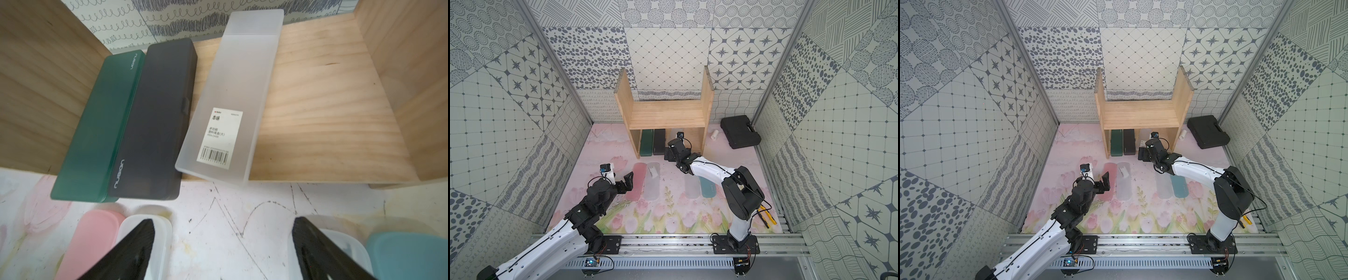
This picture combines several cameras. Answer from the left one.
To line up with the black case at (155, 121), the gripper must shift left.
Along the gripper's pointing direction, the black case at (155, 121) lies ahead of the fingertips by ten centimetres.
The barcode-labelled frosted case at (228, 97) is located twelve centimetres from the end effector's fingertips.
